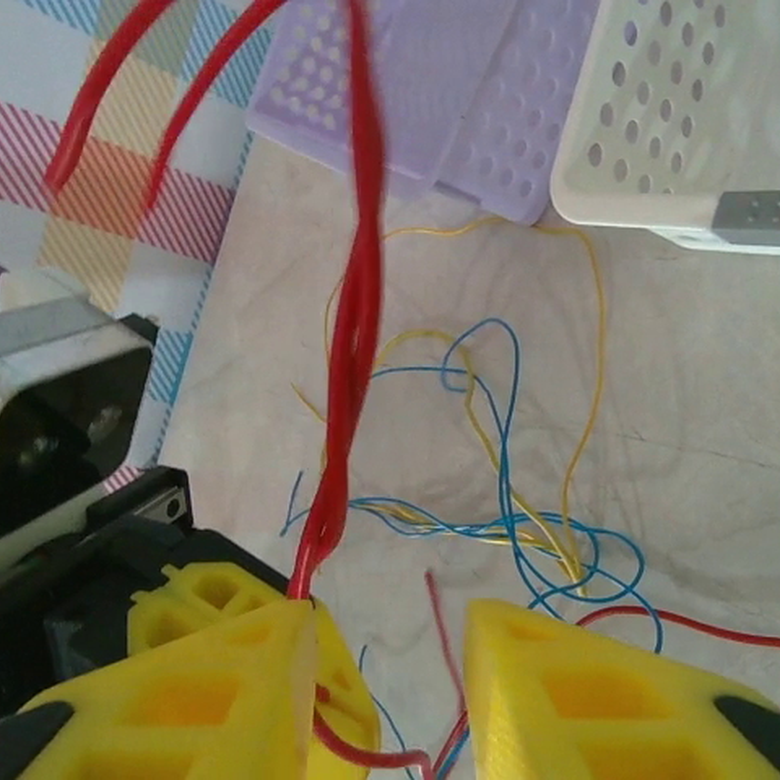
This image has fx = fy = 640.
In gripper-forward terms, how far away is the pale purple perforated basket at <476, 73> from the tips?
roughly 23.8 centimetres
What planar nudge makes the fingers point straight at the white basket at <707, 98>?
right by 13.3 centimetres / up by 6.6 centimetres
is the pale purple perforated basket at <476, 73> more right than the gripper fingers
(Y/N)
Y
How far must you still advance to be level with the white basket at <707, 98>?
roughly 22.0 centimetres
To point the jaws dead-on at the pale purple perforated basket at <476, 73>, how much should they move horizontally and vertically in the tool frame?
right by 4.0 centimetres / up by 7.5 centimetres
